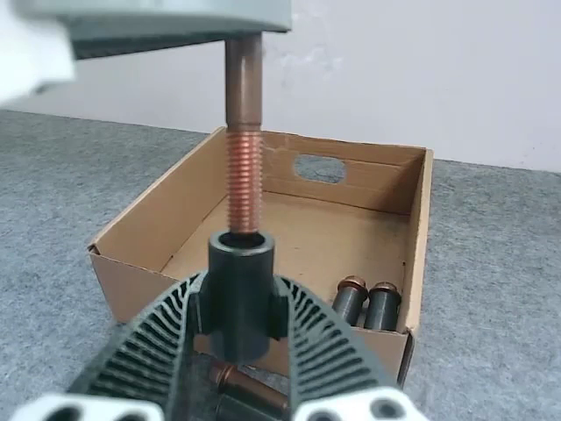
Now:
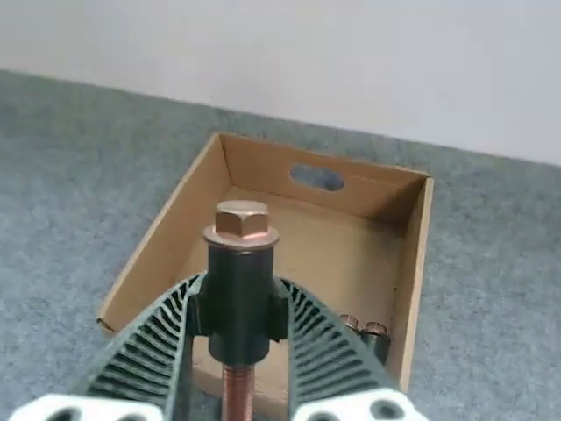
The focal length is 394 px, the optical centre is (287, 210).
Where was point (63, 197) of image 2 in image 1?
[70, 197]
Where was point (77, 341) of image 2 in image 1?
[64, 308]
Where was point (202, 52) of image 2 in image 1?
[216, 78]
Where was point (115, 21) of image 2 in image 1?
[140, 54]
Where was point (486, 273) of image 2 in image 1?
[499, 252]
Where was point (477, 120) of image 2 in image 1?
[472, 129]
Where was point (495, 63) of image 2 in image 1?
[483, 69]
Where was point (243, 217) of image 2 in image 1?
moved
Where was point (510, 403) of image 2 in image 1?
[543, 364]
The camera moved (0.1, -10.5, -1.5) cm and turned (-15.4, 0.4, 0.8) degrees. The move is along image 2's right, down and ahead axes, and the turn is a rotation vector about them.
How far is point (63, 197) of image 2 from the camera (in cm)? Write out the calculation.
Match in image 1: (70, 197)
Lens distortion: small
Without the rotation = (70, 197) rotated by (15.4, -0.4, -0.8) degrees = (55, 90)
Disparity in y = 90 - 197 = -107 px
Pixels from centre = 90 - 210 = -120 px
Depth = (focal length * move down - pixels from centre * move ahead) / disparity = (394 * (-10.5) - (-120) * (-1.5)) / (-107) = (-4137 - 180) / (-107) = -4317 / (-107) = 40.3 cm
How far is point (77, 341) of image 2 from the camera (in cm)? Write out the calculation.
Match in image 1: (64, 308)
Lens distortion: small
Without the rotation = (64, 308) rotated by (15.4, -0.4, -0.8) degrees = (68, 203)
Disparity in y = 203 - 341 = -138 px
Pixels from centre = 203 - 210 = -7 px
Depth = (focal length * move down - pixels from centre * move ahead) / disparity = (394 * (-10.5) - (-7) * (-1.5)) / (-138) = (-4137 - 10.5) / (-138) = -4147.5 / (-138) = 30.1 cm
